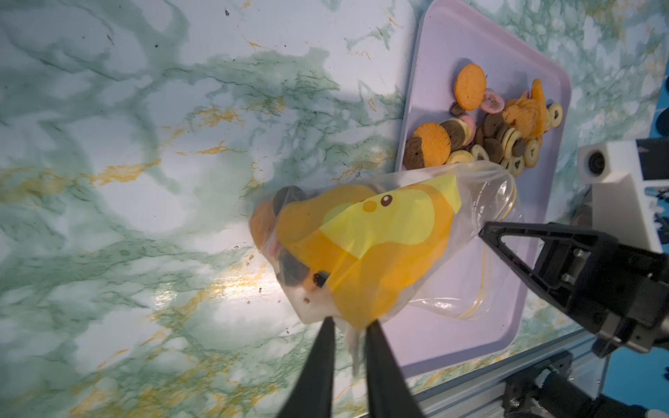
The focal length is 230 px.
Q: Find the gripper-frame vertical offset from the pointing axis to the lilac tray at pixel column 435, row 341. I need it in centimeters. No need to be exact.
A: 21 cm down
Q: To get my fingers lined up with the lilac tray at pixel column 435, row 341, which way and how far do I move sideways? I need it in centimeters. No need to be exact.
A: 12 cm right
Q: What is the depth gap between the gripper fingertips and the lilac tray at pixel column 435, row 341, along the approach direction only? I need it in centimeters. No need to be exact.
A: 13 cm
